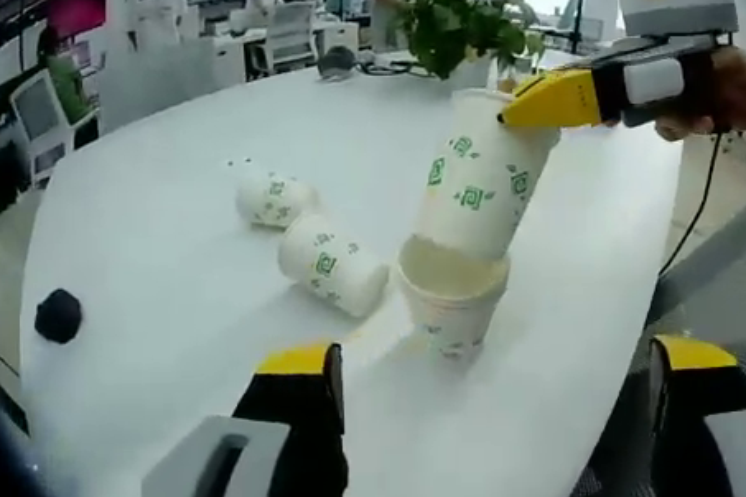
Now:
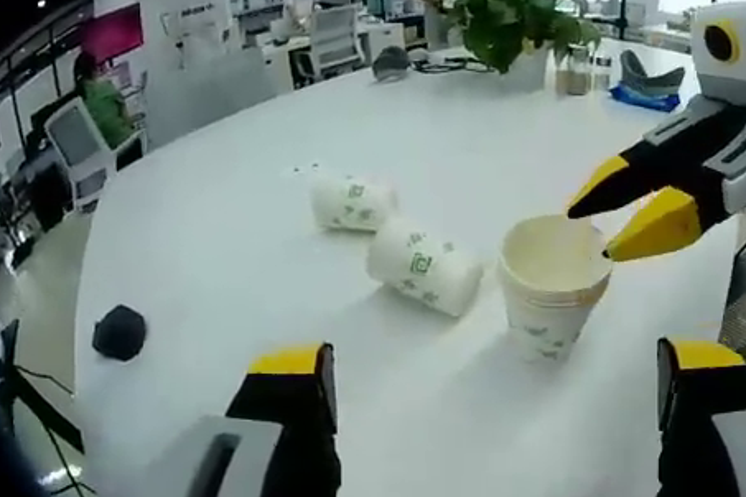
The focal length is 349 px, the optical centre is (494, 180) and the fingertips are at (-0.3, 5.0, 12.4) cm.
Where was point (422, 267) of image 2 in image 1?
[326, 266]
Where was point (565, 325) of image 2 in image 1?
[457, 328]
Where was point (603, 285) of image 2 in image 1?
[499, 290]
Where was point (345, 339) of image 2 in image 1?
[258, 334]
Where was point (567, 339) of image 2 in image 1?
[466, 342]
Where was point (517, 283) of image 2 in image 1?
[410, 287]
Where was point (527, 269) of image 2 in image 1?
[420, 273]
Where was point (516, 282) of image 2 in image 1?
[409, 285]
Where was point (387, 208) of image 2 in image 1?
[305, 206]
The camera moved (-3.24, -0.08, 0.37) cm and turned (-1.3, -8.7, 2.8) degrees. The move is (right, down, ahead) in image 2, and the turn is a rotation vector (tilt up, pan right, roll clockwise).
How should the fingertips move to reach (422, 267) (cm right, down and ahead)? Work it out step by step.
Same point in image 1: (326, 266)
Lens distortion: too large to triangulate
Estimated depth ≈ 26.8 cm
Right of the camera ≈ -5.7 cm
Down from the camera ≈ 6.9 cm
Offset = (right, down, depth) − fingertips = (-5.7, 6.9, 26.8) − (-0.3, 5.0, 12.4) = (-5.4, 1.9, 14.4) cm
Between the fingers? no
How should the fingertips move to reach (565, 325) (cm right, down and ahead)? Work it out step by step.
Same point in image 1: (457, 328)
Lens distortion: too large to triangulate
Estimated depth ≈ 20.7 cm
Right of the camera ≈ 4.6 cm
Down from the camera ≈ 9.3 cm
Offset = (right, down, depth) − fingertips = (4.6, 9.3, 20.7) − (-0.3, 5.0, 12.4) = (4.9, 4.3, 8.3) cm
Between the fingers? no
